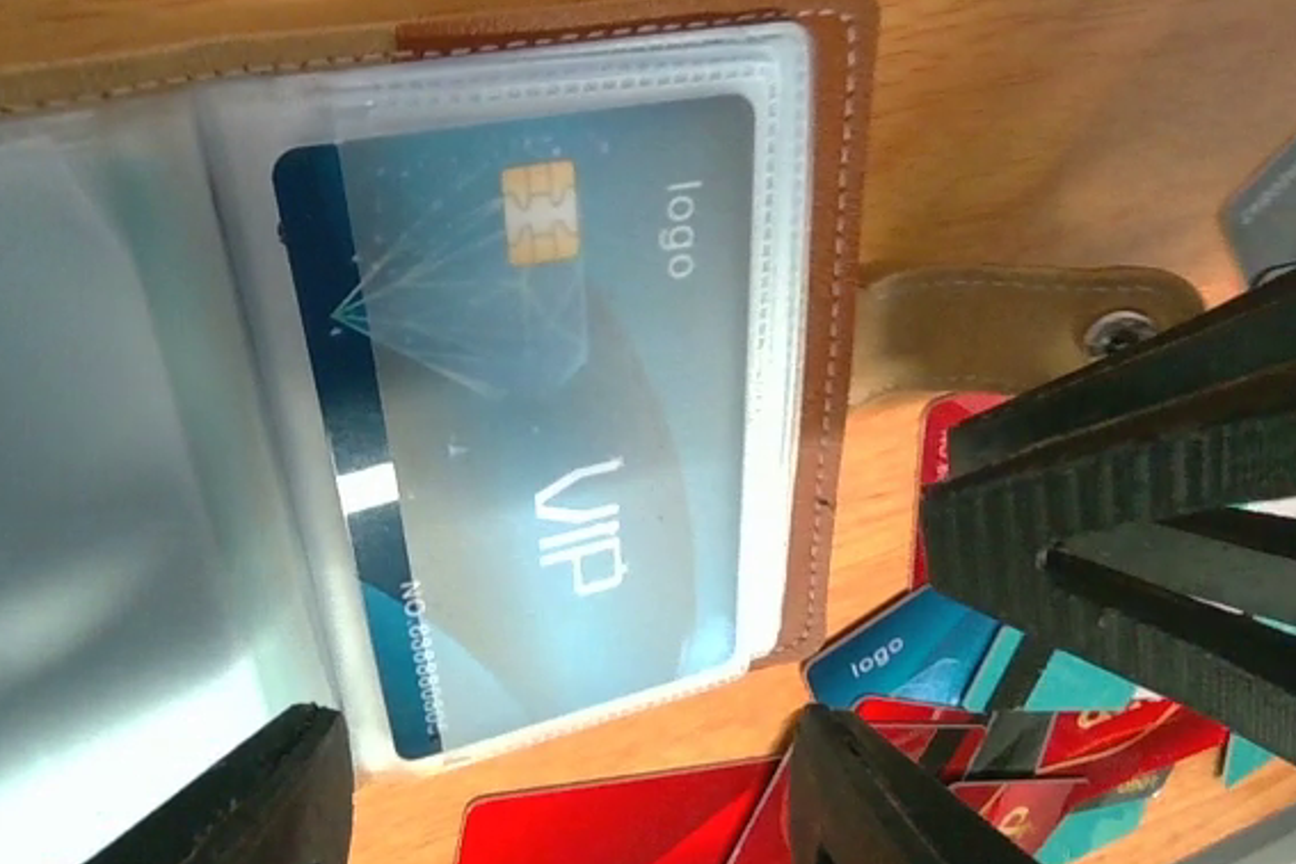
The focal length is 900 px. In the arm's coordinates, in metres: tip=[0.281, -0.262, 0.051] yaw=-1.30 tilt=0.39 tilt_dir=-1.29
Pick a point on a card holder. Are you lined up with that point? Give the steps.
Card holder: pixel (213, 398)
Going straight down, the gripper lands at: (489, 605)
Gap right in the image ≈ -0.030 m
Gap up in the image ≈ 0.031 m
Image right, in the arm's axes = (cos(yaw), sin(yaw)) = (cos(-1.30), sin(-1.30)) = (0.267, -0.964)
Image up, in the arm's axes = (-sin(yaw), cos(yaw)) = (0.964, 0.267)
Move = gap right · image right + gap up · image up = -0.030 · (0.267, -0.964) + 0.031 · (0.964, 0.267) = (0.022, 0.037) m
Goal = tip + move = (0.281, -0.262) + (0.022, 0.037) = (0.303, -0.225) m
Distance to move = √(0.022² + 0.037²) = 0.043 m
Lined up (within 0.02 m)? 0.043 ≥ 0.02, so no
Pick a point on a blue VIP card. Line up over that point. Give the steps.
Blue VIP card: pixel (522, 291)
Going straight down, the gripper lands at: (489, 605)
Gap right in the image ≈ 0.005 m
Gap up in the image ≈ 0.042 m
Image right, in the arm's axes = (cos(yaw), sin(yaw)) = (cos(-1.30), sin(-1.30)) = (0.267, -0.964)
Image up, in the arm's axes = (-sin(yaw), cos(yaw)) = (0.964, 0.267)
Move = gap right · image right + gap up · image up = 0.005 · (0.267, -0.964) + 0.042 · (0.964, 0.267) = (0.042, 0.006) m
Goal = tip + move = (0.281, -0.262) + (0.042, 0.006) = (0.323, -0.256) m
Distance to move = √(0.042² + 0.006²) = 0.042 m
Lined up to begin with (within 0.02 m)? 0.042 ≥ 0.02, so no
